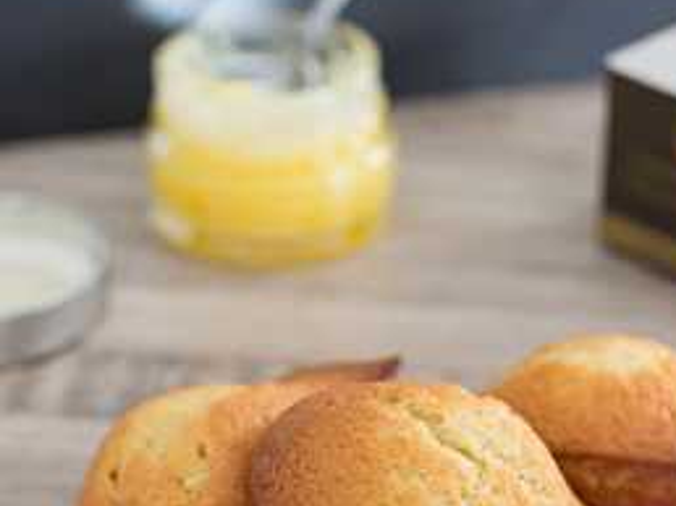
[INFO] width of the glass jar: 2.4 in
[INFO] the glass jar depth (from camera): 31.4 in
